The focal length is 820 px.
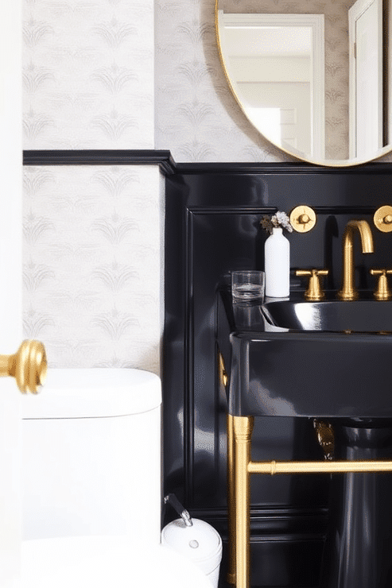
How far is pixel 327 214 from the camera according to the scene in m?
2.19

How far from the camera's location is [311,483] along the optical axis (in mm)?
2281

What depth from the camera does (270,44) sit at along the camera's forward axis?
2.14 m

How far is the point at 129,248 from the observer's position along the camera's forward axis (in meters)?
1.78

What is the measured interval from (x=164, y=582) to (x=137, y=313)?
672 mm

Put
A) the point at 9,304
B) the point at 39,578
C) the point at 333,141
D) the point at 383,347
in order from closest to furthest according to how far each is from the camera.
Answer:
the point at 9,304 < the point at 39,578 < the point at 383,347 < the point at 333,141

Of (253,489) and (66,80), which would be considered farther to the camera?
(253,489)

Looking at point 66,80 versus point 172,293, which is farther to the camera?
point 172,293

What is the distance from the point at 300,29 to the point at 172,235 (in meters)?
0.64

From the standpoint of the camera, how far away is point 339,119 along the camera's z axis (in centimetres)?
214

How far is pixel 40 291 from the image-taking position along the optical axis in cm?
180

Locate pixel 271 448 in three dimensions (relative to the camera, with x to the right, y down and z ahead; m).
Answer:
(0.21, 0.43, 2.26)

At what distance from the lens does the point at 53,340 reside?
180cm

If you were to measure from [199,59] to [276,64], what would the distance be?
21 centimetres

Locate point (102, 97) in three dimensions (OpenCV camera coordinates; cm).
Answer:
(-20, -43, 177)

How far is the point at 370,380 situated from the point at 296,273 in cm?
66

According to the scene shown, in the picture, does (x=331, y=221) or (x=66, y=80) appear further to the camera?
(x=331, y=221)

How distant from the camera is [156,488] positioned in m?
1.61

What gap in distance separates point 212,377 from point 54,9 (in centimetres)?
103

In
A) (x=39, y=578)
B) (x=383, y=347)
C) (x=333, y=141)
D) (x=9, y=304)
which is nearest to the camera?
(x=9, y=304)

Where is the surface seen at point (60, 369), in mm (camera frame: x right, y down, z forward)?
(-283, 159, 1740)

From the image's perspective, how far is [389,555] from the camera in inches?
70.2

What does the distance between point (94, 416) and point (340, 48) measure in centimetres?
119
